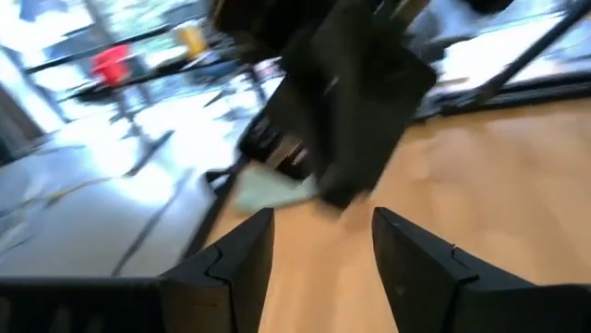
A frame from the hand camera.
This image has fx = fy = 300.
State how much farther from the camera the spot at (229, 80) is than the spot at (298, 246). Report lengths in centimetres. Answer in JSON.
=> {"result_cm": 269.8}
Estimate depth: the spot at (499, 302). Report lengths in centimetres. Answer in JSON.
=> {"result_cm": 4.8}
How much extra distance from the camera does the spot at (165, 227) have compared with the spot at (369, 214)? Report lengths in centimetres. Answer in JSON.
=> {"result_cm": 149.0}
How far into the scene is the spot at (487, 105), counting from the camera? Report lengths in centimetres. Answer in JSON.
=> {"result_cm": 60.9}
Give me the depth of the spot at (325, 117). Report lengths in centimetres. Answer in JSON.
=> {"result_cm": 15.9}
